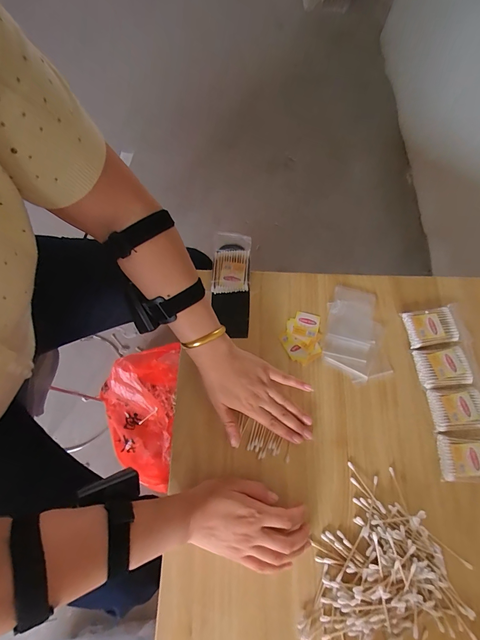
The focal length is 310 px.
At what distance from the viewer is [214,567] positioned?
15.03 inches

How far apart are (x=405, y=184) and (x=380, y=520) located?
114.1cm

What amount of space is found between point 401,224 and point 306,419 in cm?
97.7

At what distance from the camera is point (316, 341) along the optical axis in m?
0.490

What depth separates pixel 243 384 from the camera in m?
0.429

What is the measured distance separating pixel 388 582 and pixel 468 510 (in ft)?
0.477

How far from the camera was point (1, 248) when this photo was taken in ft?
0.753

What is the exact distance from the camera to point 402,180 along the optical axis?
3.784 ft

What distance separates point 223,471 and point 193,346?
17.3 centimetres

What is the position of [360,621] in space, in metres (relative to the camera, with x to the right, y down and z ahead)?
(0.136, 0.340, 0.354)

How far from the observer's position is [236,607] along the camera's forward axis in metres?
0.373

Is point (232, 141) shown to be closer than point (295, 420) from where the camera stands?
No

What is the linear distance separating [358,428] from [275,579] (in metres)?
0.214

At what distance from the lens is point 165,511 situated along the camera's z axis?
358mm

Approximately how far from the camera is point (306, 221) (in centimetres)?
118.9

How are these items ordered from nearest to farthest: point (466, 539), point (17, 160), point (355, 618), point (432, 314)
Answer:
point (17, 160) → point (355, 618) → point (466, 539) → point (432, 314)

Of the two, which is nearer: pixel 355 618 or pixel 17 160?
pixel 17 160

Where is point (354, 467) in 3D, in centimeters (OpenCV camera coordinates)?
(15.6, 20.2, 43.0)

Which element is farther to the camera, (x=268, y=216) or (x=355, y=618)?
(x=268, y=216)

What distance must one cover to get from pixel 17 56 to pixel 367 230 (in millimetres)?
1134

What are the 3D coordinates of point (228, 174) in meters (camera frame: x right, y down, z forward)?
(-0.045, -0.580, 1.250)

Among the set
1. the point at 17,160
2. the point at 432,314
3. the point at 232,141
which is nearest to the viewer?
the point at 17,160

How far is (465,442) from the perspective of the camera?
42.8 centimetres
